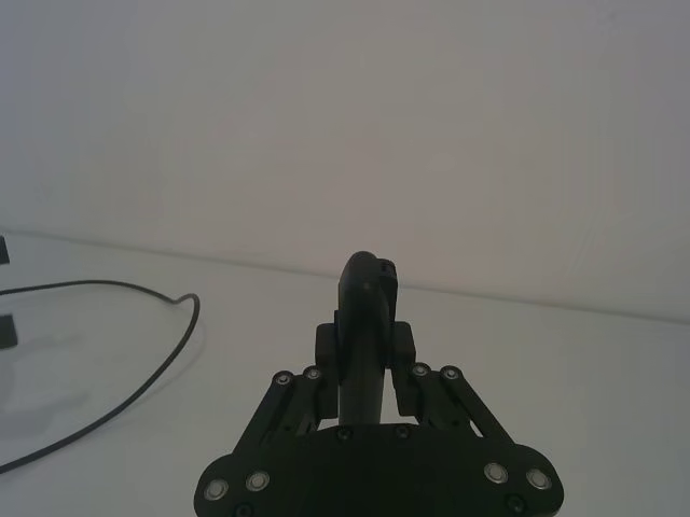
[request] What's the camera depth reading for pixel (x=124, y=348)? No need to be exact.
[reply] about 41 centimetres
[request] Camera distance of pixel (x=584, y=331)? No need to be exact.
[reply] about 44 centimetres
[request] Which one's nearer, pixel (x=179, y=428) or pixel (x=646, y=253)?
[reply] pixel (x=179, y=428)
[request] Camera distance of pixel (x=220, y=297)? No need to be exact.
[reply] about 50 centimetres
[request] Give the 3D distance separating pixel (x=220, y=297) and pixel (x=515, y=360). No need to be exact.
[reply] about 33 centimetres
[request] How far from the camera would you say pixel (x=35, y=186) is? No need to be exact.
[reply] about 65 centimetres
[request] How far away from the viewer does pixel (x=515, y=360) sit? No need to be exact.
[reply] about 40 centimetres
